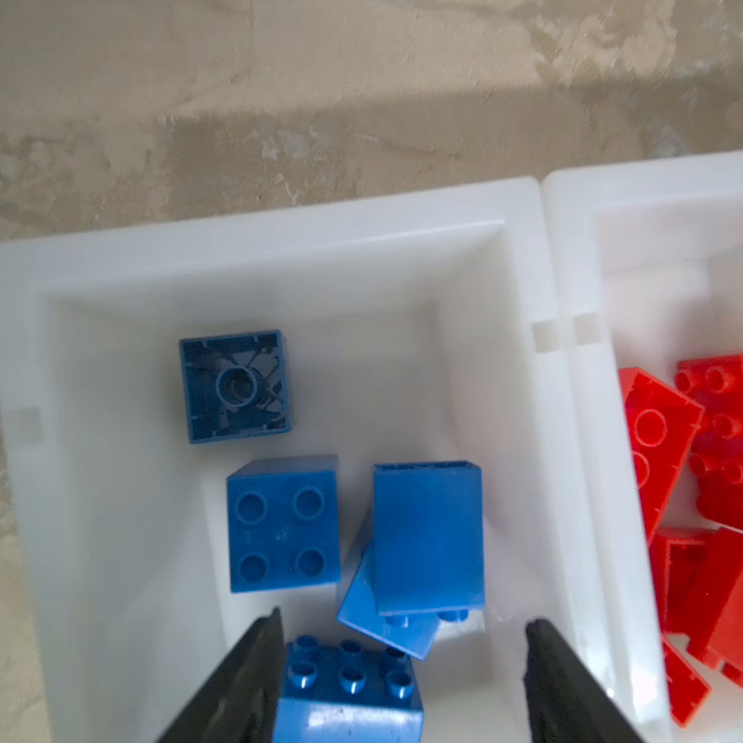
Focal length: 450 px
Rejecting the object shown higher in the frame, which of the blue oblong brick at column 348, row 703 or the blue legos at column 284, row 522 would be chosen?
the blue oblong brick
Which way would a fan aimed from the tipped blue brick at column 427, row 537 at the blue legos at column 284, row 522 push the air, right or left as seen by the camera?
left
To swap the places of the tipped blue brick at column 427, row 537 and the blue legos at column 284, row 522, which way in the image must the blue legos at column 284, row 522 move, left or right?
right
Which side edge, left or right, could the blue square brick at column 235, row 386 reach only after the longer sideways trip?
right
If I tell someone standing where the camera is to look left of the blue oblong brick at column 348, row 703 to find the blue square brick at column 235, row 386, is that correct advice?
yes
